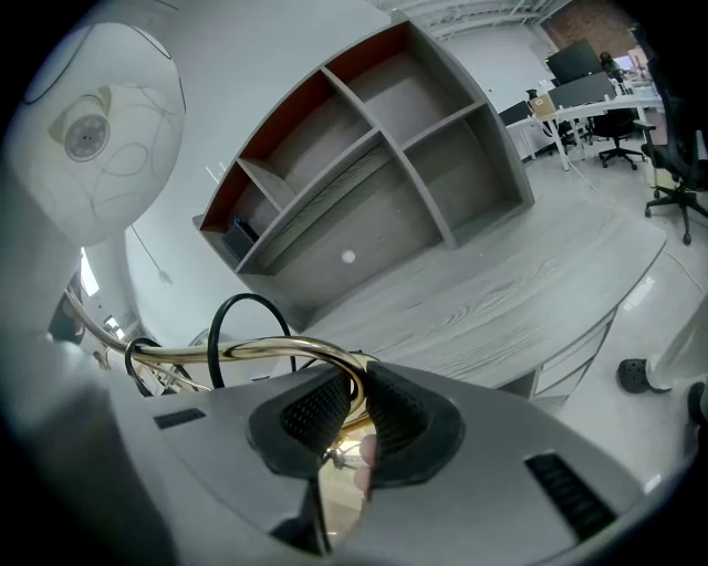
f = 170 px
> If I drew a straight line from the surface at [386, 350] to the surface at [430, 299], how long would it be? A rough figure will do. Spell it out.
Thirteen centimetres.
> Who's closer to the camera, the surface at [430, 299] or the surface at [218, 282]?
The surface at [430, 299].
> What distance is the surface at [373, 405] from the camera at? A rough figure will do. Spell it out.
Ten centimetres.
> Estimate depth: the surface at [378, 189]. A rough figure will do. Spell it out.
Forty-five centimetres.
> If I'm looking through this camera, how far away is the surface at [402, 353]? A rough figure will do. Spell it out.
Twenty-six centimetres.
> The surface at [470, 212] and the surface at [386, 350]: which is further from the camera?
The surface at [470, 212].
